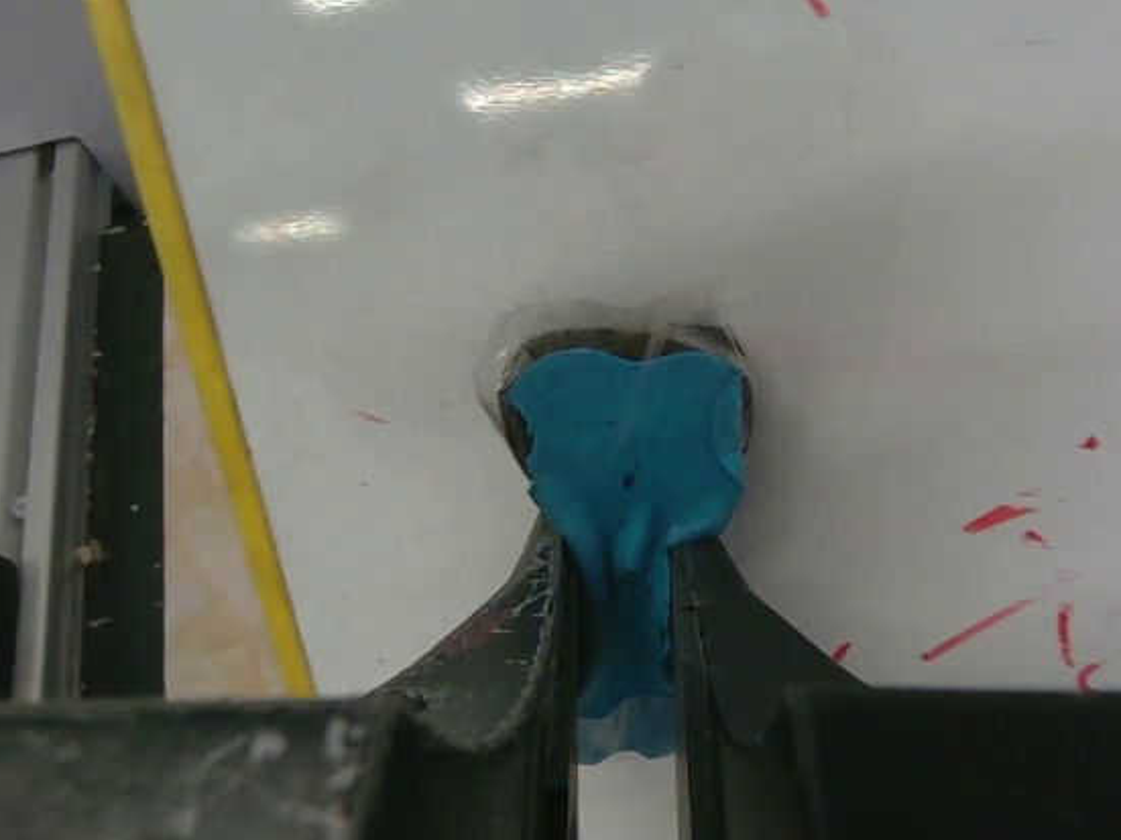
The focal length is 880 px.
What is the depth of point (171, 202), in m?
0.138
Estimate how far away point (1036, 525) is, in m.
0.142
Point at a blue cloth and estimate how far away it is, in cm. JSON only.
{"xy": [633, 466], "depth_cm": 12.0}
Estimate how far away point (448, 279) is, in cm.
13.8
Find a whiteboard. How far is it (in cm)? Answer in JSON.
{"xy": [1071, 175], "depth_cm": 11.8}
